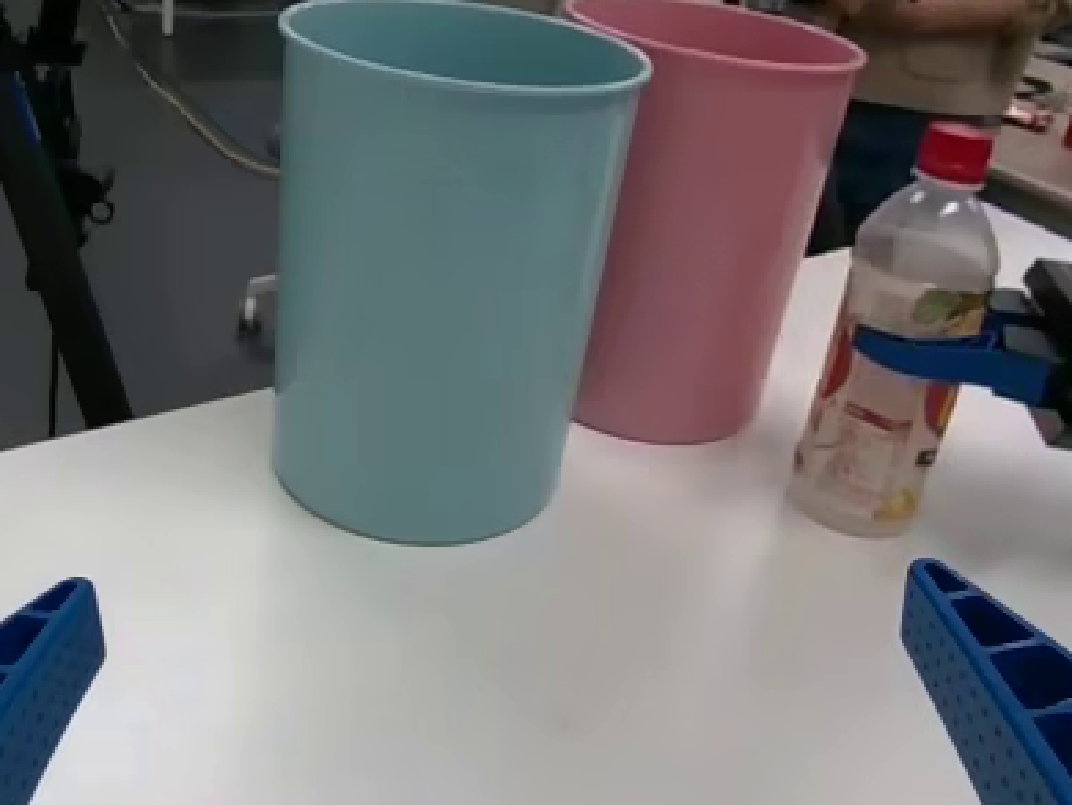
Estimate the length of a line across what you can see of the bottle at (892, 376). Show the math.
Actual size ≈ 19.9 cm
Edges: (848, 530), (964, 126)
Apparent size = √((964 - 848)² + (530 - 126)²) = 420 px
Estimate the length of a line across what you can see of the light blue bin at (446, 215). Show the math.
Actual size ≈ 25.2 cm
Edges: (457, 543), (465, 4)
Apparent size = √((465 - 457)² + (543 - 4)²) = 539 px
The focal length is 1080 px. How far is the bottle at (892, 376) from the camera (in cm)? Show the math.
Depth = focal length · actual size / apparent size = 1080 · 19.9 / 420 = 51.2 cm
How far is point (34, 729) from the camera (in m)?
0.125
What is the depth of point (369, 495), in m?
0.457
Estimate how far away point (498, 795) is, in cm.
35.7
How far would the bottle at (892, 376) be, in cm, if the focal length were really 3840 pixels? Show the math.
Depth = focal length · actual size / apparent size = 3840 · 19.9 / 420 = 181.9 cm
